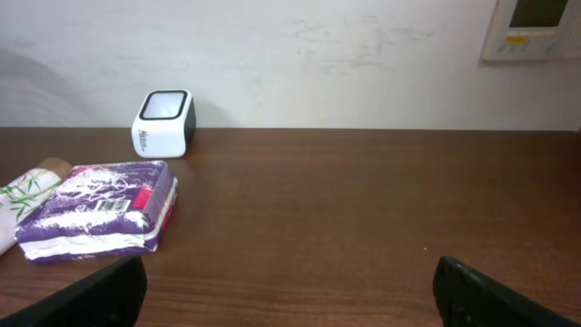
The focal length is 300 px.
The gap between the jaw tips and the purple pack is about 279 millimeters.
